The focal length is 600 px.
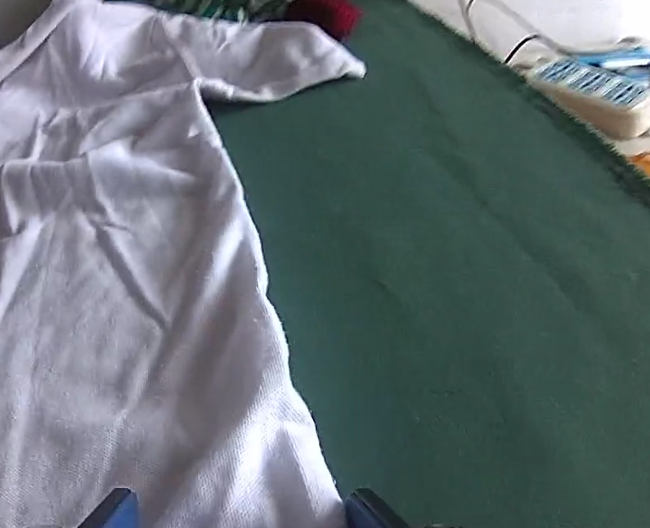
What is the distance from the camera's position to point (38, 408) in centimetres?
19.3

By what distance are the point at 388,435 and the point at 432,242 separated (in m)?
0.10

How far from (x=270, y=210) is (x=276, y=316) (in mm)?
72

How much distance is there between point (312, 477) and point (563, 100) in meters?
0.54

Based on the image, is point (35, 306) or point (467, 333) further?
point (35, 306)

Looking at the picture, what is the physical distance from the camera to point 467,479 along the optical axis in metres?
0.16

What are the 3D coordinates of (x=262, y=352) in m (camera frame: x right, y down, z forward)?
(-0.020, 0.029, 0.198)

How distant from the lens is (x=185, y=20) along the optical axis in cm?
43.4

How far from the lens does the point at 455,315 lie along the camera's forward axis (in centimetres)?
20.9

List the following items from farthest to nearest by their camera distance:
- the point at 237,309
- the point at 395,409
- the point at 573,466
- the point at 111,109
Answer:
the point at 111,109 > the point at 237,309 > the point at 395,409 > the point at 573,466

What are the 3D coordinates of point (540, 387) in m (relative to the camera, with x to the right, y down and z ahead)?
(0.068, 0.036, 0.179)

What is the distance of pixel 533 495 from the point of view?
15.0 cm

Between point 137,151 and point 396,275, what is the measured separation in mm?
192

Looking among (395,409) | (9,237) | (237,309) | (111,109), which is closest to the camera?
(395,409)

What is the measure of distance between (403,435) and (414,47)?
1.114 ft

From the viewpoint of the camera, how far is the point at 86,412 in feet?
0.62

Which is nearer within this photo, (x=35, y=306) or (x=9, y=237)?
(x=35, y=306)

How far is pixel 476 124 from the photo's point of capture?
324 mm

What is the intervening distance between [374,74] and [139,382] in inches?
10.95

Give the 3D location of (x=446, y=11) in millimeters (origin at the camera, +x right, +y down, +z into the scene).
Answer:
(163, -329, 732)

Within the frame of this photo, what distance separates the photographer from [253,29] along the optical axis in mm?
429

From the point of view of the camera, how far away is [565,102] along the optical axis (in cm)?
57.4

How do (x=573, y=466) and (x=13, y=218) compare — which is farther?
(x=13, y=218)
